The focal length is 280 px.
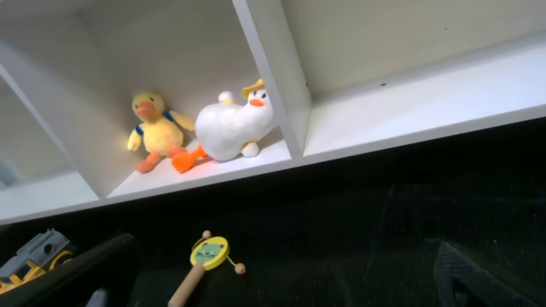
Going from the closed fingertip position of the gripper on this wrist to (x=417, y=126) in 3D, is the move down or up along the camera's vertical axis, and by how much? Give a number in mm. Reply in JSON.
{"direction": "up", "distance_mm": 61}

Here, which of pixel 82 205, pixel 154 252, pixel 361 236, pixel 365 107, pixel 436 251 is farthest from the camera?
pixel 82 205

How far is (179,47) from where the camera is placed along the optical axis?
45.7 cm

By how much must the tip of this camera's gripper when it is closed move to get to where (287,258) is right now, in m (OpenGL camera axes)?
(0.017, -0.086, -0.217)

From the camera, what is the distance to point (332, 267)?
0.286m

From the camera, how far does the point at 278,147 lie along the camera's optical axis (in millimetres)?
354

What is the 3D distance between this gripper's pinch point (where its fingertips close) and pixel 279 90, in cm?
20.8

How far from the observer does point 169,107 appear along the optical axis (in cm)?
51.1

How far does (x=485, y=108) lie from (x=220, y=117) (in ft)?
0.930

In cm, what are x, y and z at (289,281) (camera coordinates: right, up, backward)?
(1.9, -13.0, -28.8)

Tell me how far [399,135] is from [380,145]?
0.021 meters

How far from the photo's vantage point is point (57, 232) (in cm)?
42.8

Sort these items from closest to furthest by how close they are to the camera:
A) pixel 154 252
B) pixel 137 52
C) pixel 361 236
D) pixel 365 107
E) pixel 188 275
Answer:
1. pixel 361 236
2. pixel 188 275
3. pixel 365 107
4. pixel 154 252
5. pixel 137 52

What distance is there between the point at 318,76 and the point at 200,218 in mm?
308

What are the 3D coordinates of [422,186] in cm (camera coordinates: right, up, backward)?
(18.3, -3.7, -33.6)

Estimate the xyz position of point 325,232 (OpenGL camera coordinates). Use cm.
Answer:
(6.4, -9.0, -33.0)

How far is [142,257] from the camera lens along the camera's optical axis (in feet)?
1.353

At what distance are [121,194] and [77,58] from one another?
226 millimetres

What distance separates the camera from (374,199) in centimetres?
34.8

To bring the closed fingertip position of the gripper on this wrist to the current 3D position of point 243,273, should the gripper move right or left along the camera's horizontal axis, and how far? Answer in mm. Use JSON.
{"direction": "left", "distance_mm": 32}

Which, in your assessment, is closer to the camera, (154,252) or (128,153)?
(154,252)

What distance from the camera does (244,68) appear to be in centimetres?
45.7

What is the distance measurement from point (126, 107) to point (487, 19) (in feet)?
1.932

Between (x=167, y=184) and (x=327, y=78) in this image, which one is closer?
(x=167, y=184)

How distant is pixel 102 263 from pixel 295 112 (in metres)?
0.276

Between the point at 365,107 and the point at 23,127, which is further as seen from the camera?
the point at 23,127

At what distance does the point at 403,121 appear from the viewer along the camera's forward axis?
0.305 metres
